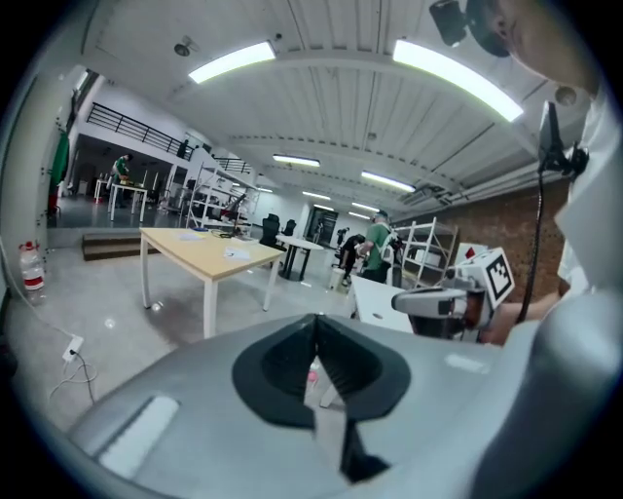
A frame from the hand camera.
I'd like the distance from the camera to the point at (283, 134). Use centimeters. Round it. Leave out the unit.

266

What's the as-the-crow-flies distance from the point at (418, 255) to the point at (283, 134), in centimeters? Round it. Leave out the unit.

389

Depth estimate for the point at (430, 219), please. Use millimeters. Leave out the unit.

3454

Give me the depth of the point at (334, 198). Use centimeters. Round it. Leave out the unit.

504

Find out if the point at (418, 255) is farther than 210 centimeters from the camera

Yes

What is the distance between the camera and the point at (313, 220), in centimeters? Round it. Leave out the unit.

559

